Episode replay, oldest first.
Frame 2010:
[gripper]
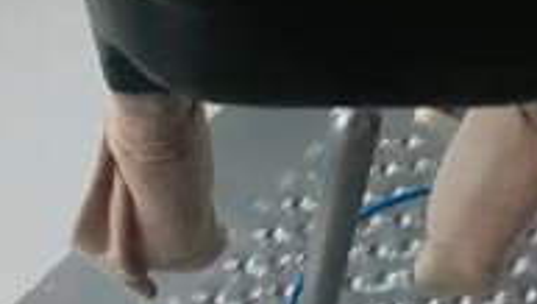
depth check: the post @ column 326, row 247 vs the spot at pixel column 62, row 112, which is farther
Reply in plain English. Comparing the post @ column 326, row 247 with the spot at pixel column 62, row 112, the object at greater depth is the spot at pixel column 62, row 112.
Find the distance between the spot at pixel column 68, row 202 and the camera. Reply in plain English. The camera depth at the spot at pixel column 68, row 202 is 14 inches.
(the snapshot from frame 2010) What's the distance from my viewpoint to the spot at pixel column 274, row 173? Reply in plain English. The camera is separated from the spot at pixel column 274, row 173 by 15 inches.
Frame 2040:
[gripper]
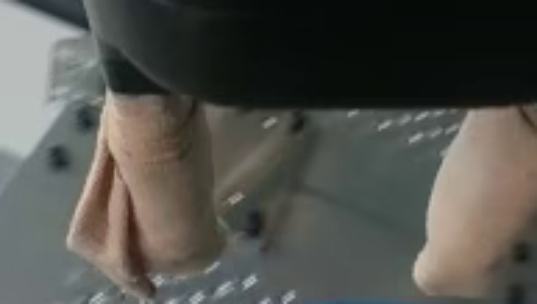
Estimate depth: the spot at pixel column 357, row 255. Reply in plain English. The spot at pixel column 357, row 255 sits 17 inches from the camera.
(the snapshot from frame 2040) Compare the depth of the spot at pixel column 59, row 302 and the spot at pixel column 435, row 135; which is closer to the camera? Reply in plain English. Depth-wise, of the spot at pixel column 59, row 302 and the spot at pixel column 435, row 135, the nearer is the spot at pixel column 59, row 302.
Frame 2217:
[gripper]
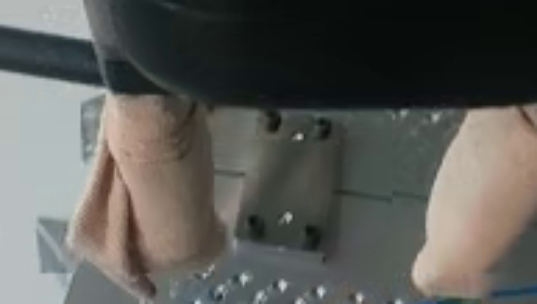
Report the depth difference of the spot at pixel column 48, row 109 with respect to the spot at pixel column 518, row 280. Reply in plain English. Depth-wise, the spot at pixel column 48, row 109 exceeds the spot at pixel column 518, row 280 by 37 inches.
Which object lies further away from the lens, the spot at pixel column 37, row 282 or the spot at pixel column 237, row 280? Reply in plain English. As for the spot at pixel column 37, row 282 and the spot at pixel column 237, row 280, the farther away is the spot at pixel column 37, row 282.
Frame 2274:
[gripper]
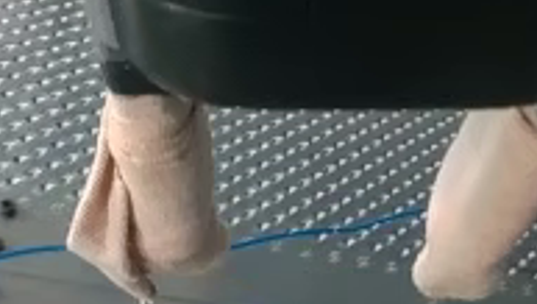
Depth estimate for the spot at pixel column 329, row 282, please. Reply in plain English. The z-distance from the camera to the spot at pixel column 329, row 282 is 21 inches.
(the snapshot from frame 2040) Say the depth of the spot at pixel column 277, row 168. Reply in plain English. The camera's distance to the spot at pixel column 277, row 168 comes out to 18 inches.
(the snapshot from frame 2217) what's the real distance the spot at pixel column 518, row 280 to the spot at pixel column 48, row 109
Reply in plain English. The estimated distance from the spot at pixel column 48, row 109 to the spot at pixel column 518, row 280 is 42 inches.
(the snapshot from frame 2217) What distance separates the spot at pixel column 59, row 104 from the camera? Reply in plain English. In camera coordinates, the spot at pixel column 59, row 104 has a depth of 55 inches.
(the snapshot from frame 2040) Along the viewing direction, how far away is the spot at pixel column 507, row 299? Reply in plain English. The spot at pixel column 507, row 299 is at a depth of 17 inches.
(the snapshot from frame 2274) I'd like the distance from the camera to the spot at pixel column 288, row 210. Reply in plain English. The camera is separated from the spot at pixel column 288, row 210 by 23 inches.
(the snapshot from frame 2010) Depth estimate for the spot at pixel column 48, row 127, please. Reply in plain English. The z-distance from the camera to the spot at pixel column 48, row 127 is 15 inches.
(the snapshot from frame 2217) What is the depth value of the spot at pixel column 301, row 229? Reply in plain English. Seen from the camera, the spot at pixel column 301, row 229 lies at a depth of 18 inches.
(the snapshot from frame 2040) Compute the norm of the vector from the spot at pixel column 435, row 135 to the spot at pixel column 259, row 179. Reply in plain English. The estimated distance from the spot at pixel column 259, row 179 to the spot at pixel column 435, row 135 is 5 inches.
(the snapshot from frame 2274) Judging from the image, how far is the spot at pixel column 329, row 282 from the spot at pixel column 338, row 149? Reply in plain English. The distance of the spot at pixel column 329, row 282 from the spot at pixel column 338, row 149 is about 5 inches.
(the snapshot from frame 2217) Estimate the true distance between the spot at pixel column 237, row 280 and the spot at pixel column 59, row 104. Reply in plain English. Measured in 3D, the distance from the spot at pixel column 237, row 280 to the spot at pixel column 59, row 104 is 41 inches.
